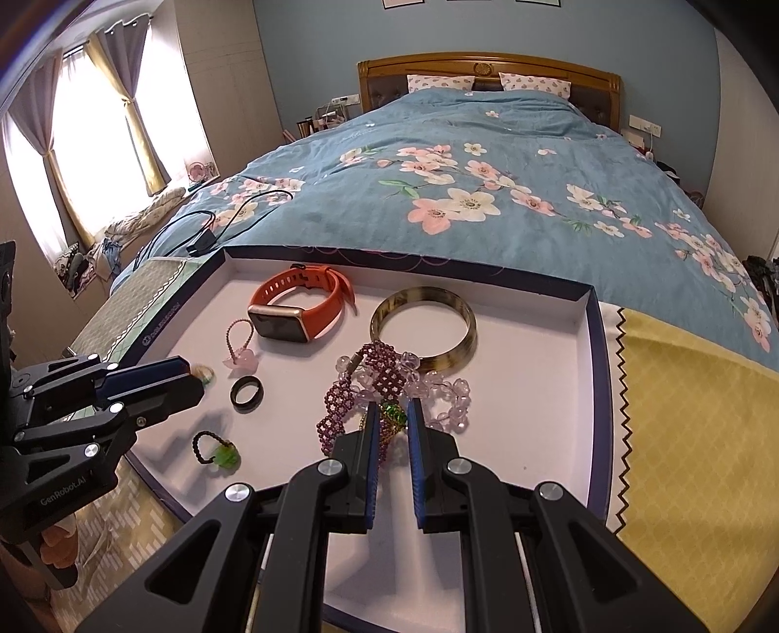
Operator: Is the orange watch at column 274, row 322 small enough across to fit a 3 centimetres opening?
Robot: No.
Operator: From where this photo was taken, how far away is the white tray at column 539, row 414? Round it. Spell it out.
Robot: Thirteen centimetres.
Operator: Please report the distance between the lens and the orange watch at column 274, row 322. Round it. Spell it out.
Robot: Eighteen centimetres.
